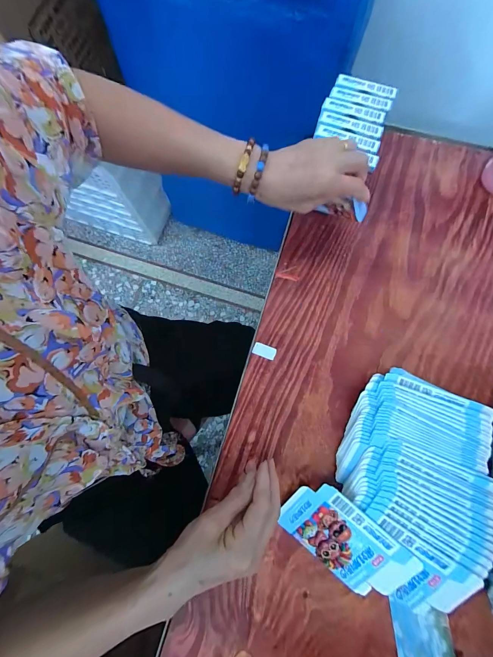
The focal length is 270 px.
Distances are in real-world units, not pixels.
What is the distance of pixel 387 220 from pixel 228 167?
0.916 ft

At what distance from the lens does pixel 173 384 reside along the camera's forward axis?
0.47 metres

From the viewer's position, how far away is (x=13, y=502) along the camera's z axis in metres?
0.22

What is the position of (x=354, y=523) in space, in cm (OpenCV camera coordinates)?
(12.3, 22.2, 30.8)

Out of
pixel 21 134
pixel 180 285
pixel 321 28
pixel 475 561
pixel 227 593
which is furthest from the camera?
pixel 180 285

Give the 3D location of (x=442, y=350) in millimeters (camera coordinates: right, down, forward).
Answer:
(274, 31, 379)

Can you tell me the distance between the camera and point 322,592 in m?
0.32

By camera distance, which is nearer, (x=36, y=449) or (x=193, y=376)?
(x=36, y=449)

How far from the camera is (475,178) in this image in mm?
439

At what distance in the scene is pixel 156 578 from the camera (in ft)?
0.82

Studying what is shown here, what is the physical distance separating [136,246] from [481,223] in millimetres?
1111

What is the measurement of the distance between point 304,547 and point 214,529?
14.3 cm

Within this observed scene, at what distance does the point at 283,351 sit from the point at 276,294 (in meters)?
0.09

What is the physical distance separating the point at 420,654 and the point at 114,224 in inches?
50.95

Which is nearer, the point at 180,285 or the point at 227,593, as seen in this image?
the point at 227,593

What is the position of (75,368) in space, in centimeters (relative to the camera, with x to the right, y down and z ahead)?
(-15.3, 3.6, 24.3)

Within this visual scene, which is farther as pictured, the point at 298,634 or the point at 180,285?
the point at 180,285

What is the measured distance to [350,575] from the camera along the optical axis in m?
0.31

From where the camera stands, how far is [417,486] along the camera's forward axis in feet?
1.00

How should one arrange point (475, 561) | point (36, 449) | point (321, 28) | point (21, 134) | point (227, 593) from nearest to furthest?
point (21, 134), point (36, 449), point (475, 561), point (227, 593), point (321, 28)

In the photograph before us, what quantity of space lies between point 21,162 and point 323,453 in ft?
1.38

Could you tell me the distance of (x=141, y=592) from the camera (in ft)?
0.81

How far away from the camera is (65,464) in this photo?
0.883 ft
